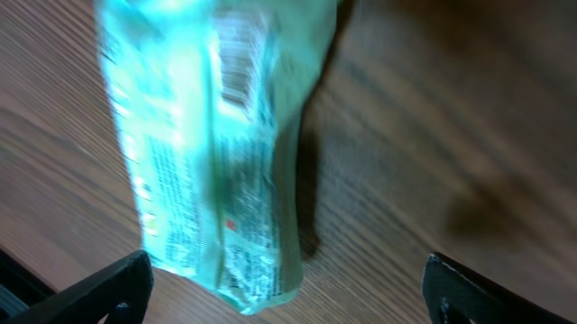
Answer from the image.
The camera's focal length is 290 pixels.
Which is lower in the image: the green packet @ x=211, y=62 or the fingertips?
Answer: the fingertips
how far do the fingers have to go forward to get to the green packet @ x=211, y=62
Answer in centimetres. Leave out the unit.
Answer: 1.2
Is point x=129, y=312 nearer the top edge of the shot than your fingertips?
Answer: no
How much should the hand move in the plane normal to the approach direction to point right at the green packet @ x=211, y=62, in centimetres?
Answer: 2.0 left; 6.2 up
